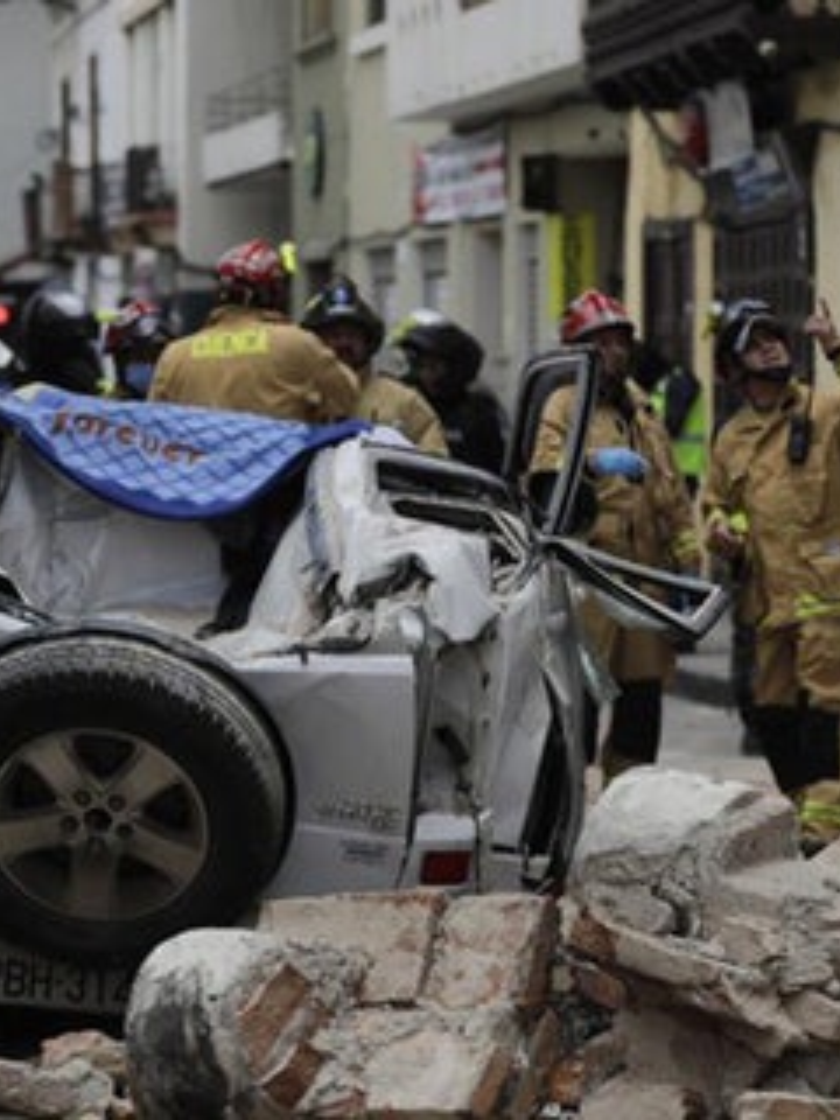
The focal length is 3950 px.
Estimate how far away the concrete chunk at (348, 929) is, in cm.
710.9
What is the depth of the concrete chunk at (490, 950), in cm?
689.8
